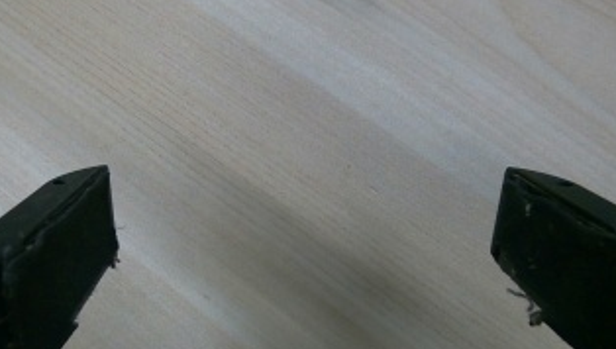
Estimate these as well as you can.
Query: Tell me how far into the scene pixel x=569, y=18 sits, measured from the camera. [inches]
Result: About 5.9 in
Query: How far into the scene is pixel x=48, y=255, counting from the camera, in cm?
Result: About 6.5 cm
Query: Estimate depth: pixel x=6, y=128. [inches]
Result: About 5.3 in
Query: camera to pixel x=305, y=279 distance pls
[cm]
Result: About 13.3 cm
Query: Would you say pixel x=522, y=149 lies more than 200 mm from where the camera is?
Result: No
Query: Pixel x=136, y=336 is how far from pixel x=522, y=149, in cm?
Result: About 13.5 cm
